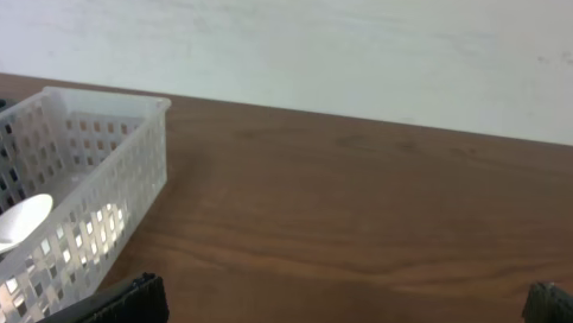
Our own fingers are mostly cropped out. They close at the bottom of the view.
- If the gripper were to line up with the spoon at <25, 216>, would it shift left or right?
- Hmm, left.
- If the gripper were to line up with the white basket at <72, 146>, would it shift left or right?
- Hmm, left.
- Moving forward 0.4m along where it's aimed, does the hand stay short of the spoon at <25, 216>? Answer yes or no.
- No.
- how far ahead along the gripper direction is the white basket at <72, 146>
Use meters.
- About 0.293m, forward only.
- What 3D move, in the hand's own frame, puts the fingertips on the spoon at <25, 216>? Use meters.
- Move the gripper 0.266m left, 0.098m down and 0.199m forward.
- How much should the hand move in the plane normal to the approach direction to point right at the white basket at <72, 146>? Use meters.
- Move the gripper 0.279m left and 0.072m down.
